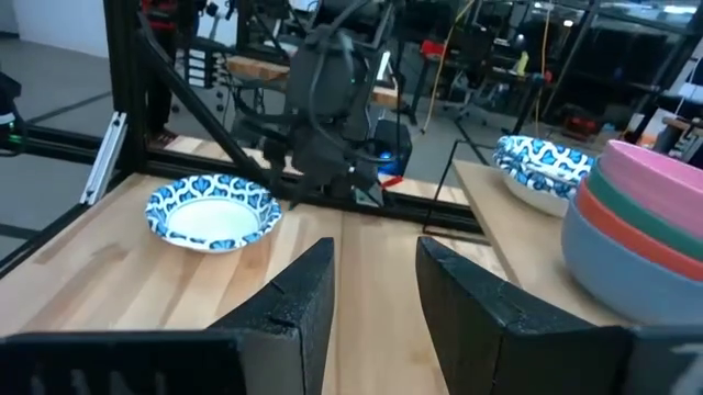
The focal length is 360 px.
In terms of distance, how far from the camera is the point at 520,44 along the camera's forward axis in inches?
163.85

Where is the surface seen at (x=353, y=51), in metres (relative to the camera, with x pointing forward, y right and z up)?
(0.357, 0.004, 0.144)

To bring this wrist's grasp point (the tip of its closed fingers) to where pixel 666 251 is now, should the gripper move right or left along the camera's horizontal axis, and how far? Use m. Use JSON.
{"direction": "right", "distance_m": 0.212}

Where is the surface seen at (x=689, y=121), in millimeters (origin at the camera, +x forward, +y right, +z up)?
(3008, 2899, 626)

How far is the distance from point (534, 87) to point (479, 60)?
0.942 metres

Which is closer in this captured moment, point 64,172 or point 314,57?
point 314,57

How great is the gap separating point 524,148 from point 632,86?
491.7 cm

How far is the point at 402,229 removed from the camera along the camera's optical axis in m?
0.640

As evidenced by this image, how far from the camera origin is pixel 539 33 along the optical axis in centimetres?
408.9

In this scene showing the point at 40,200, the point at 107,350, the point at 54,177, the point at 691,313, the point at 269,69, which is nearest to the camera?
the point at 107,350

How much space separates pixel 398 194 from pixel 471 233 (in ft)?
0.518

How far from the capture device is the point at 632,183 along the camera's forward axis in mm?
262

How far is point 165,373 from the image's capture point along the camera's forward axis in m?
0.035

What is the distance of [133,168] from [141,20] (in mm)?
245

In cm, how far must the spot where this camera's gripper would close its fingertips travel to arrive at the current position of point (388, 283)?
41.4

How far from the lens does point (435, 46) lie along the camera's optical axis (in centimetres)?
403.4

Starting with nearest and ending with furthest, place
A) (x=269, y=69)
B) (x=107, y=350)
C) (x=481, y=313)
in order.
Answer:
(x=107, y=350)
(x=481, y=313)
(x=269, y=69)

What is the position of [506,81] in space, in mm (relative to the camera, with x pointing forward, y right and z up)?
(4300, 1910, 1372)

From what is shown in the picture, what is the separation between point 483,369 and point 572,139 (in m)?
5.385

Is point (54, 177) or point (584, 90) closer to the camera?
point (54, 177)

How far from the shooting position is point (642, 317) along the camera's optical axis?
0.963ft

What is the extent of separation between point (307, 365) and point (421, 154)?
342.5 cm

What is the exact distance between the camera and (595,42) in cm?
408.2

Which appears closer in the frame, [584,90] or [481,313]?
[481,313]

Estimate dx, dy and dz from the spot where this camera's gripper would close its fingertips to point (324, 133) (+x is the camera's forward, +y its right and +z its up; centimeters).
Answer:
(27.3, -3.7, 8.4)

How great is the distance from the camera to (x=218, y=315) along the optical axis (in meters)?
0.403

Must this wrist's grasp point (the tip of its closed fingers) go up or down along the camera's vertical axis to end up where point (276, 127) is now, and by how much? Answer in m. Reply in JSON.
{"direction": "up", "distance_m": 0.096}
